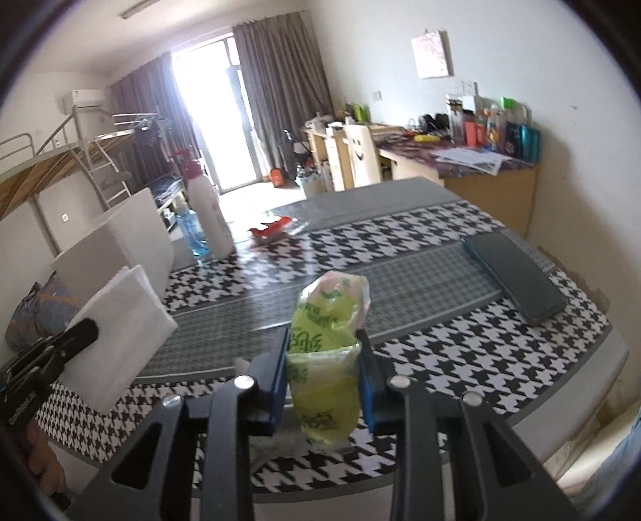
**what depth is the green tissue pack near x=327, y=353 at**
9.5 cm.

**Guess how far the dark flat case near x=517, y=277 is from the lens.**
It's 21.8 cm away.

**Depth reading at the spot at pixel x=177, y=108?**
254.6 cm.

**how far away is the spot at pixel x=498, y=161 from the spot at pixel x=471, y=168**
~17.4 cm

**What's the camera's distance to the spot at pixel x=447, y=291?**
24.6 cm.

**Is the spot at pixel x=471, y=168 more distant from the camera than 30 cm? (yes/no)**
yes

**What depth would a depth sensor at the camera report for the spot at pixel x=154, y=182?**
Approximately 291.7 cm.

